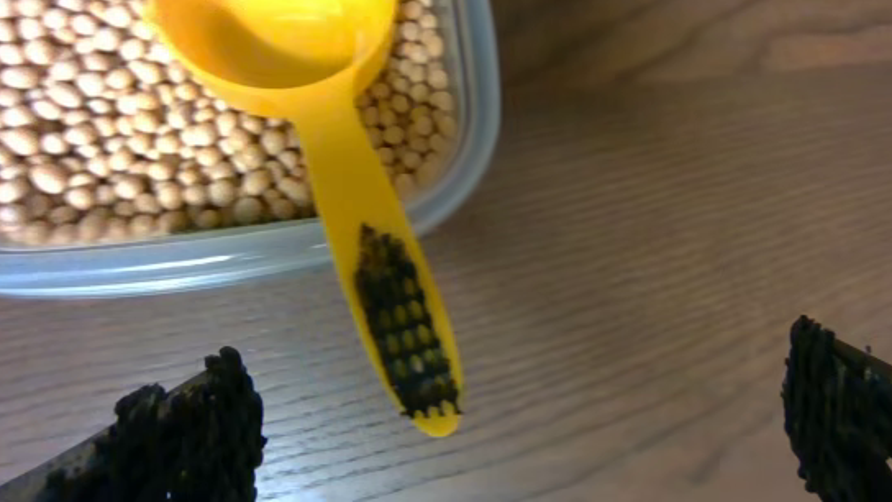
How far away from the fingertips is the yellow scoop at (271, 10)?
The yellow scoop at (271, 10) is 136 millimeters away.

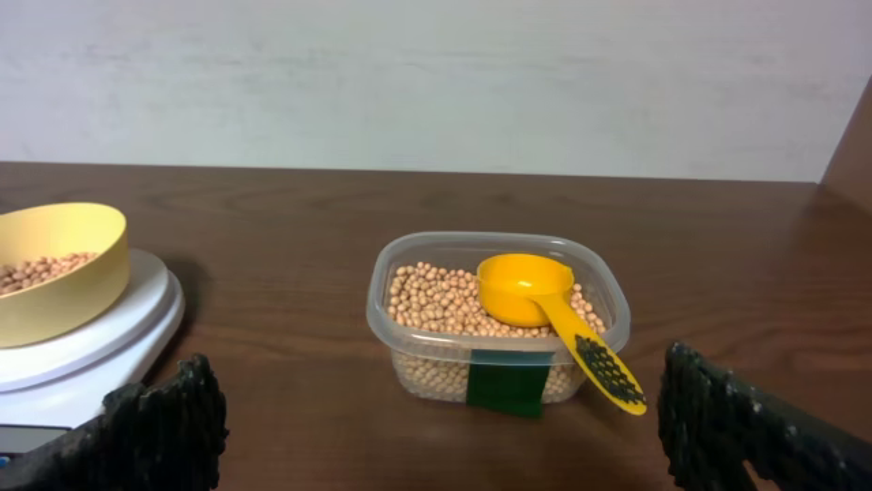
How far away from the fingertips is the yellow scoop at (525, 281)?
The yellow scoop at (525, 281) is 229 millimeters away.

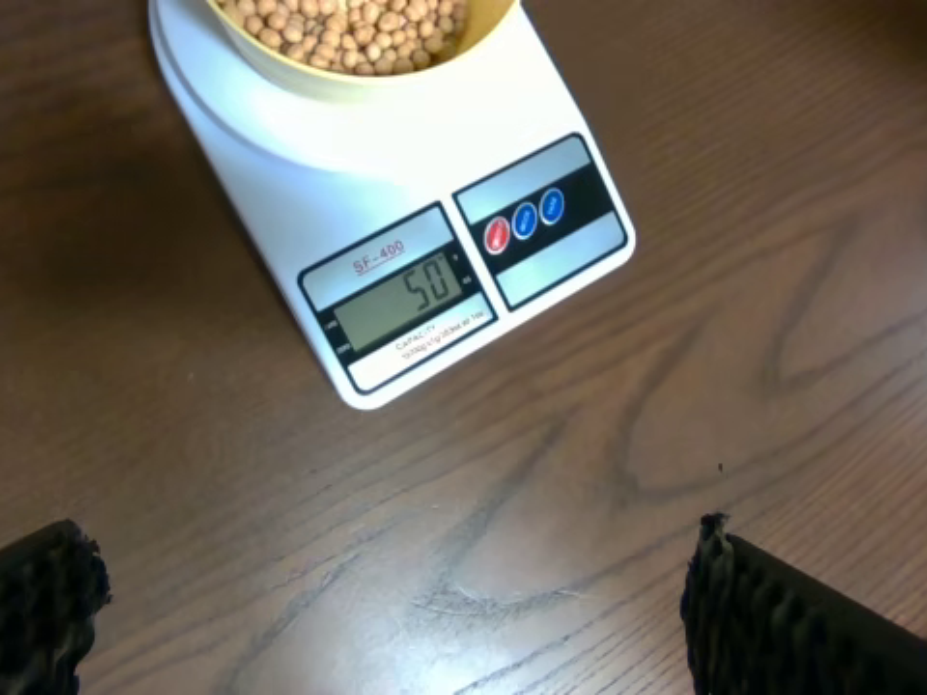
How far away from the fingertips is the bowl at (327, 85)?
The bowl at (327, 85) is 159 millimeters away.

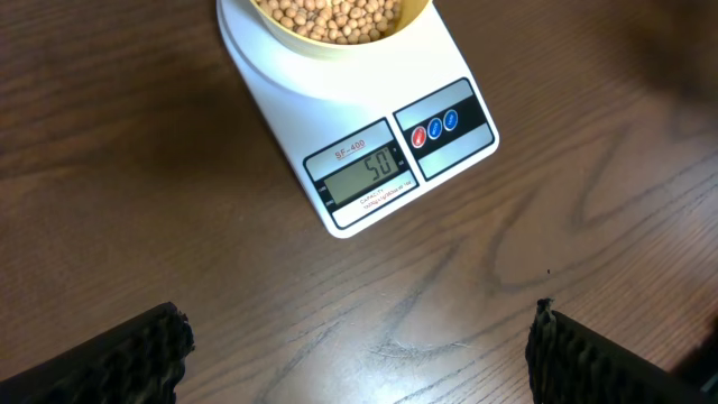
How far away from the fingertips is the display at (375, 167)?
The display at (375, 167) is 170 millimeters away.

